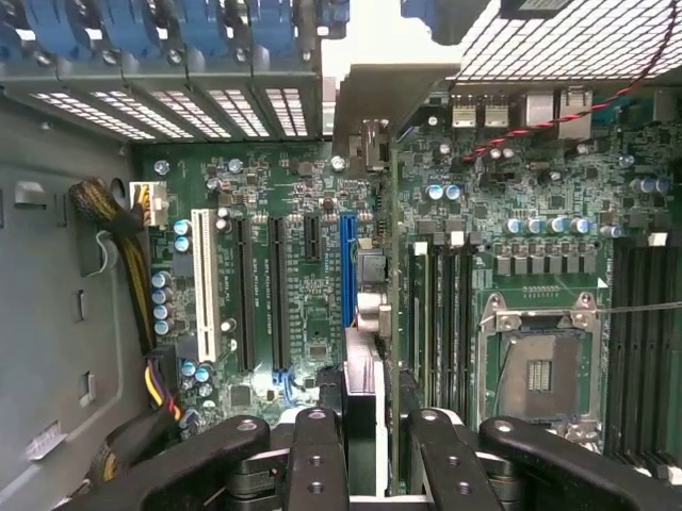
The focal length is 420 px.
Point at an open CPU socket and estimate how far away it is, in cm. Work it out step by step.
Location: (537, 374)
Opposite edges: (478, 366), (600, 366)
Apparent size = 600 - 478 = 122 px
Actual size ≈ 7.6 cm
Distance from the camera = focal length * actual size / apparent size = 420 * 7.6 / 122 = 26.2 cm
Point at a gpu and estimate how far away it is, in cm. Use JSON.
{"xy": [362, 383], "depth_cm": 12.4}
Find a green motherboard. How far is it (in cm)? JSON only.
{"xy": [287, 193], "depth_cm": 24.2}
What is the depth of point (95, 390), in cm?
19.4
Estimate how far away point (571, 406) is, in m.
0.257
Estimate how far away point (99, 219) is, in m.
0.174
